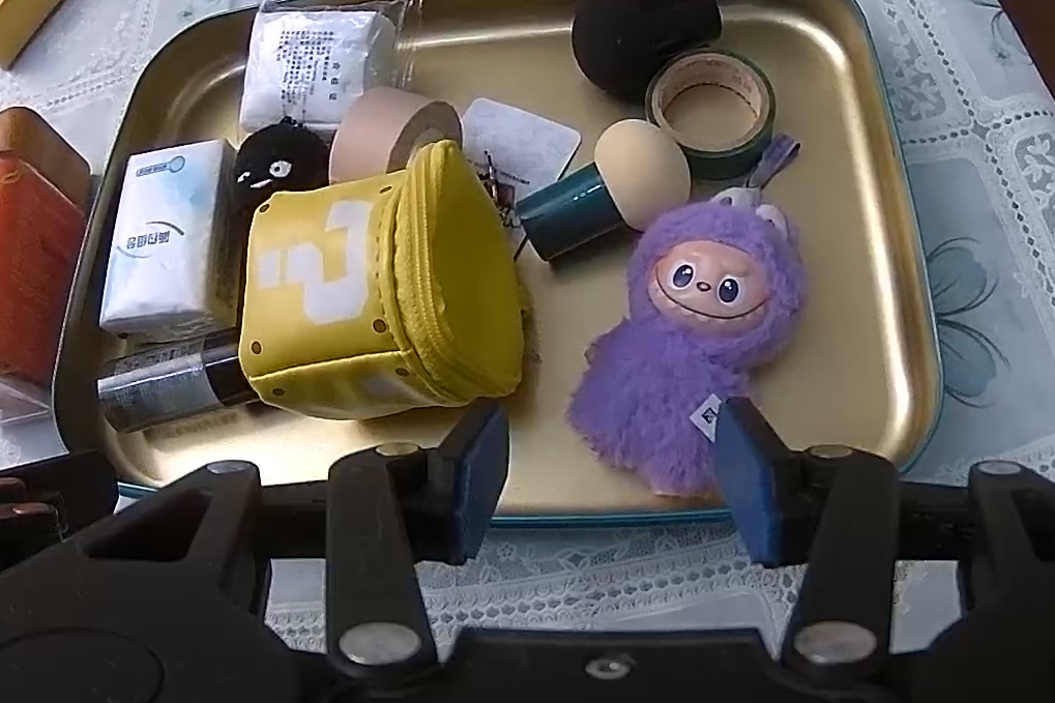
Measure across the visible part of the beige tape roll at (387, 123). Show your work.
Real size ~ 4.5 cm
Edges: (332, 141), (456, 112)
Size in the image = sqrt((456 - 332)**2 + (141 - 112)**2) = 127 px
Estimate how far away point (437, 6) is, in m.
0.311
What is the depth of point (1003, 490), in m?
0.081
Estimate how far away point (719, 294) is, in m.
0.228
